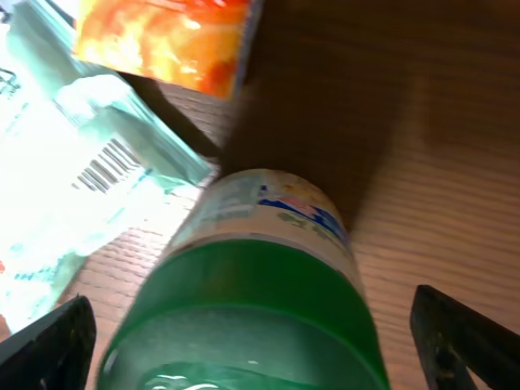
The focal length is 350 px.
Discarding the one that sits higher in the picture, which of the orange packet at (174, 41) or the barcode is kept?
(A) the orange packet
(B) the barcode
(B) the barcode
Suppose the image is mirrored top-to-bottom; is the barcode then positioned lower in it than the orange packet at (174, 41)?
(A) yes
(B) no
(B) no
The barcode lands on which side, right or left, if the image is flipped top-to-bottom?
(A) right
(B) left
(B) left
If arms enter from the left and right edges of the photo and the nearer arm always does the grasp, should the left arm take the barcode?
(A) no
(B) yes
(B) yes
